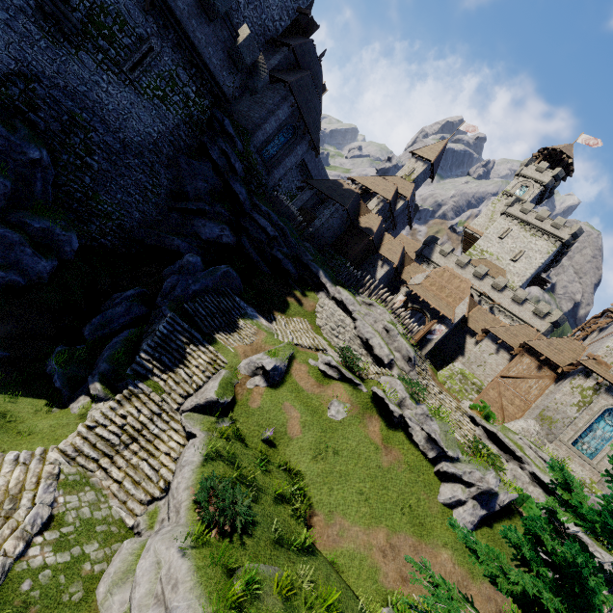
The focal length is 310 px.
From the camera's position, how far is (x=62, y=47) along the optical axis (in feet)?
50.5

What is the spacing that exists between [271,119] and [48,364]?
2225cm

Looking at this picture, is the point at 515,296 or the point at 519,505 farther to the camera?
the point at 515,296

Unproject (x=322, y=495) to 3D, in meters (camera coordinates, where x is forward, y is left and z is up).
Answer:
(13.13, -0.68, -8.04)

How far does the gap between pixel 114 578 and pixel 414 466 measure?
43.0 ft

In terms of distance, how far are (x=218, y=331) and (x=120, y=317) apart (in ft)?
18.1

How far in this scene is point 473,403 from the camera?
2381 cm

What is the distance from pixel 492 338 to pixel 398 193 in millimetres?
22524

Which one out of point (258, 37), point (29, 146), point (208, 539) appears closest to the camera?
point (208, 539)

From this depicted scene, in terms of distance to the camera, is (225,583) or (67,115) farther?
(67,115)

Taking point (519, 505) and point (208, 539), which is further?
point (519, 505)

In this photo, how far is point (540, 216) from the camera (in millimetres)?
49381

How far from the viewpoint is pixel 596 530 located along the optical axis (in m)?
5.95

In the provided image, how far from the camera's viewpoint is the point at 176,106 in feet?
65.9

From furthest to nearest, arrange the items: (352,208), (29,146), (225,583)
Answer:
1. (352,208)
2. (29,146)
3. (225,583)

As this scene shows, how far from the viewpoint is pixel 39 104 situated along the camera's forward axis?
52.1 ft

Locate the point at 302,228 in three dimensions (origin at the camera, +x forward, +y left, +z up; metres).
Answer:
(33.97, 0.47, 8.57)

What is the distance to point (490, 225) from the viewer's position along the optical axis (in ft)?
181

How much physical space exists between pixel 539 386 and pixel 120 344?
95.1 ft

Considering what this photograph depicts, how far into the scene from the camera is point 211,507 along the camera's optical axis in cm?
869

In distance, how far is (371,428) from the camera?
55.1ft

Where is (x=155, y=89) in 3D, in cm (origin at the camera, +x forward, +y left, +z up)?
(1883, 923, 1331)

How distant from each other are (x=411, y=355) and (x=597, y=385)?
11.6 metres
